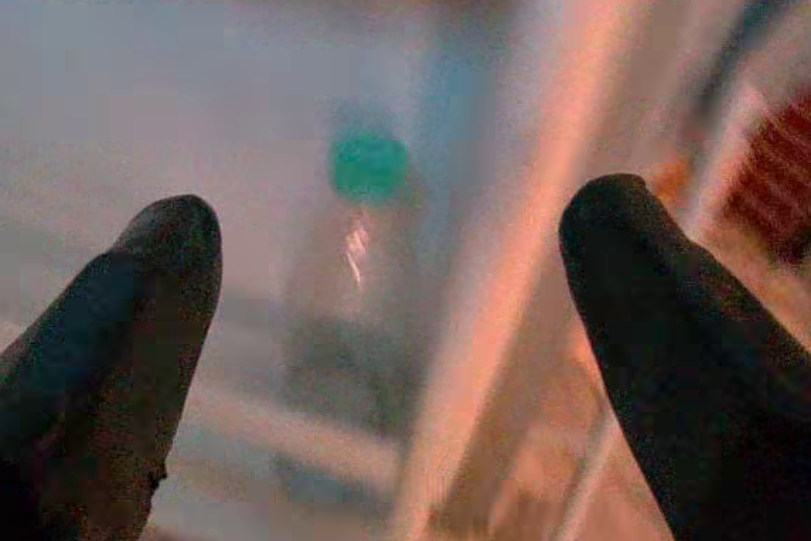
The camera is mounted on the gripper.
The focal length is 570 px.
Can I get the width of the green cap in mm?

That'd be about 30mm.

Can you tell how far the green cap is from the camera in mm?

That's 219mm.

